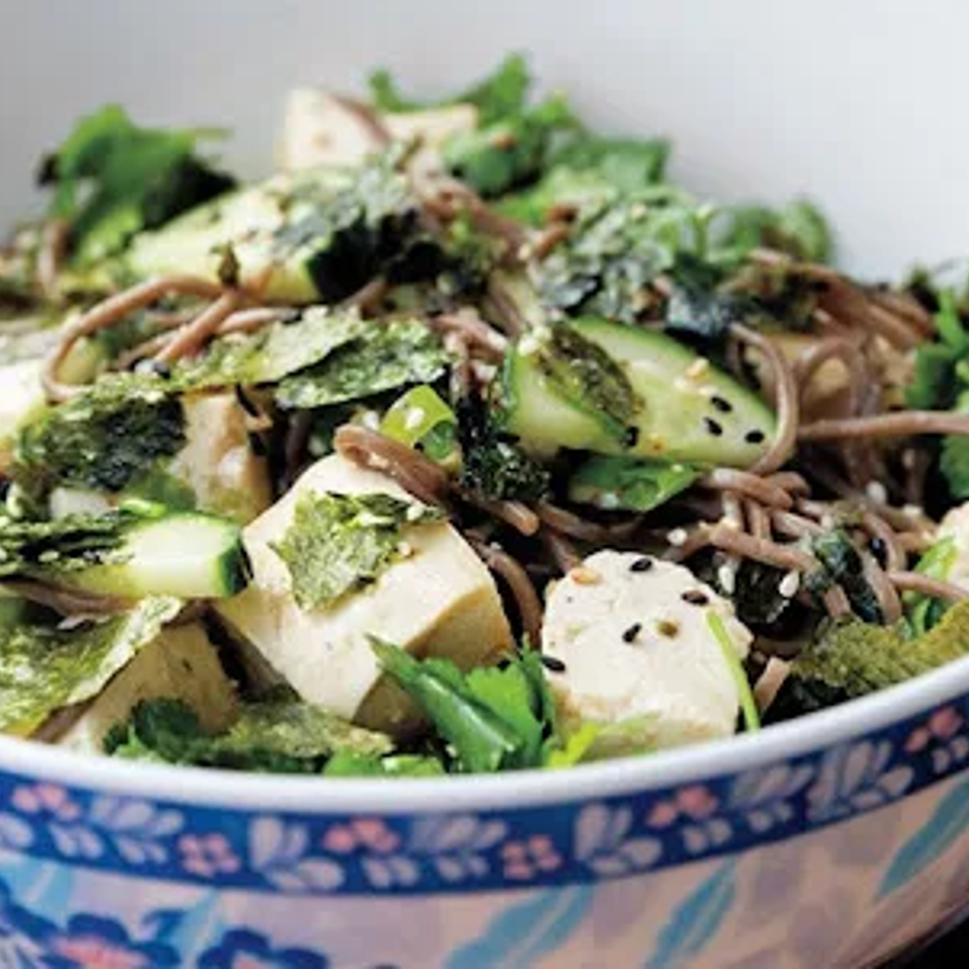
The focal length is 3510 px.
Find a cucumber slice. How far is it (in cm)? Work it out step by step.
Pixel: (287, 232)
Edge pixels: (126, 258), (405, 213)
Size in the image = √((405 - 126)² + (258 - 213)²) = 283 px
Physical size ≈ 4.0 cm
Depth = focal length × physical size / size in the image = 3510 × 4.0 / 283 = 49.6 cm
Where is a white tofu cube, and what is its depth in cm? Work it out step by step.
Pixel: (383, 608)
Edge pixels: (216, 604), (508, 627)
Size in the image = √((508 - 216)² + (627 - 604)²) = 293 px
Physical size ≈ 3.5 cm
Depth = focal length × physical size / size in the image = 3510 × 3.5 / 293 = 41.9 cm
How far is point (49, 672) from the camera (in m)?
0.414
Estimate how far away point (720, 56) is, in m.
0.559
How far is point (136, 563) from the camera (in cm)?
42.1
